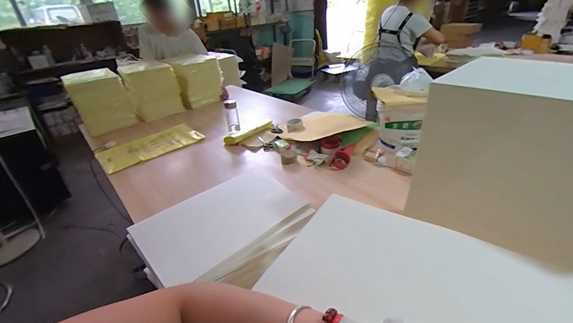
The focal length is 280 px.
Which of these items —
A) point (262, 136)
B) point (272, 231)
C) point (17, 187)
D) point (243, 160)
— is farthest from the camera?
point (17, 187)

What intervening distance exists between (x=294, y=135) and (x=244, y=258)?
3.104ft

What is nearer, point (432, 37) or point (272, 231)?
point (272, 231)

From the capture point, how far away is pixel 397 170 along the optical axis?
3.631 ft

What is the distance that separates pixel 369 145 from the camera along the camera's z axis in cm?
132.8

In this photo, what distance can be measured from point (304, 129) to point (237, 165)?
1.415 ft

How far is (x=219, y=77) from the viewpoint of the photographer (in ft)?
6.774

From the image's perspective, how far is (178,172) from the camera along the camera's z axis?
140.0 centimetres

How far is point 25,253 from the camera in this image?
1.904 meters

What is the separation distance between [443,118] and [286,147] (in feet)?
2.861

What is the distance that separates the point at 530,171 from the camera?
0.452 m

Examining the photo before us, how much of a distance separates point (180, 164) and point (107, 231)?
46.38 inches

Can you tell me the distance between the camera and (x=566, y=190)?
42.5 centimetres

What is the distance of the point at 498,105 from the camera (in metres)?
0.450

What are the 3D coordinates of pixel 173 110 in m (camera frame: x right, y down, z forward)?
(-0.787, -0.356, 1.936)

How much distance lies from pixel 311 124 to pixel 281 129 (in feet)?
0.550

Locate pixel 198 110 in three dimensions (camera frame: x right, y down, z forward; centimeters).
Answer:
(-62.4, -36.0, 197.6)

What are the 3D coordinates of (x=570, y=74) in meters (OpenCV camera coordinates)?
(0.504, -0.154, 0.493)

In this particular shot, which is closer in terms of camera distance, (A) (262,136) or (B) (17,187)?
(A) (262,136)

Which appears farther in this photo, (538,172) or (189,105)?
(189,105)

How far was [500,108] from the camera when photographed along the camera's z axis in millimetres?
449

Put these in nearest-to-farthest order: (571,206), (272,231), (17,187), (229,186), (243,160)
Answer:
(571,206)
(272,231)
(229,186)
(243,160)
(17,187)

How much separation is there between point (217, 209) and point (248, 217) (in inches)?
3.53
